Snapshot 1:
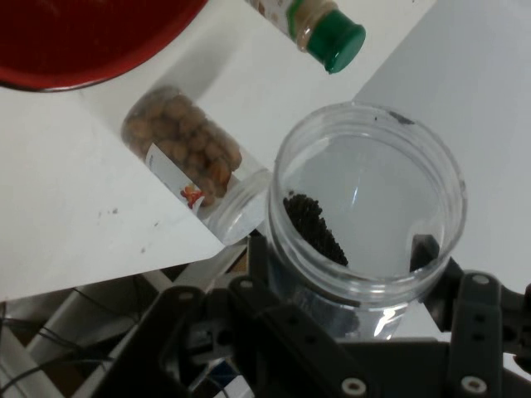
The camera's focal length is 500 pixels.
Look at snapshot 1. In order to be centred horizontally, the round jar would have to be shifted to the left.
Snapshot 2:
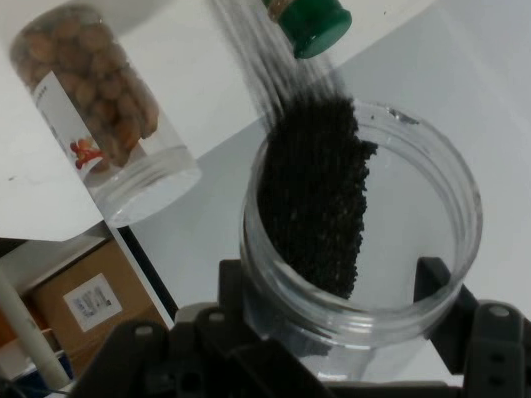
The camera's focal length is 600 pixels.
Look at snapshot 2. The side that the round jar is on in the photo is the left.
